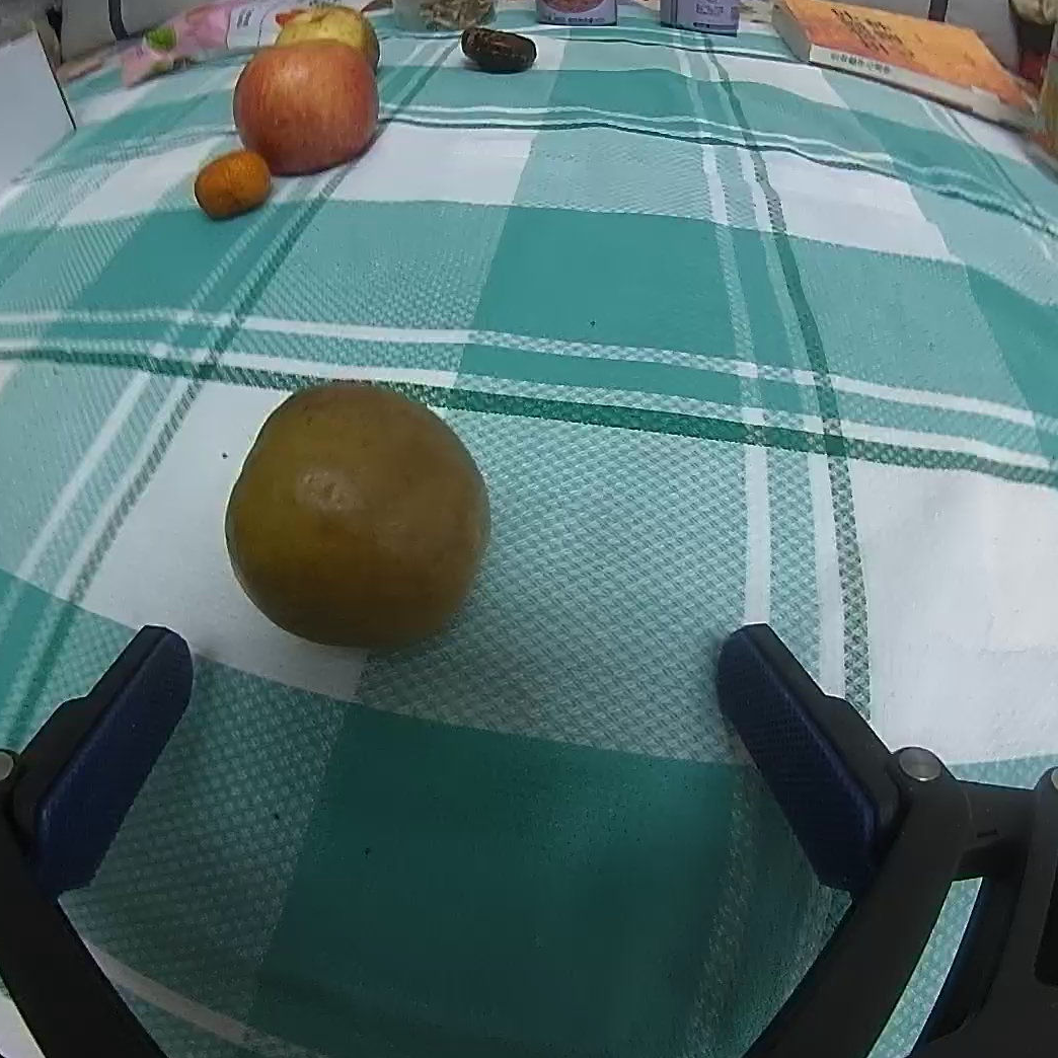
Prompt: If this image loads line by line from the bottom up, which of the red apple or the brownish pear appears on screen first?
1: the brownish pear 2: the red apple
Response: 1

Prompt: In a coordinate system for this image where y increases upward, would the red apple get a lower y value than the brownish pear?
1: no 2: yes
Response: 1

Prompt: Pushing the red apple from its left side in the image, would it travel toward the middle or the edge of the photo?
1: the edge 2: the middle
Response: 2

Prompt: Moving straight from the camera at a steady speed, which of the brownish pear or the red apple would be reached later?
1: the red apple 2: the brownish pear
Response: 1

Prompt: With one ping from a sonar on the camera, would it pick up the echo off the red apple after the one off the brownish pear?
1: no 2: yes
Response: 2

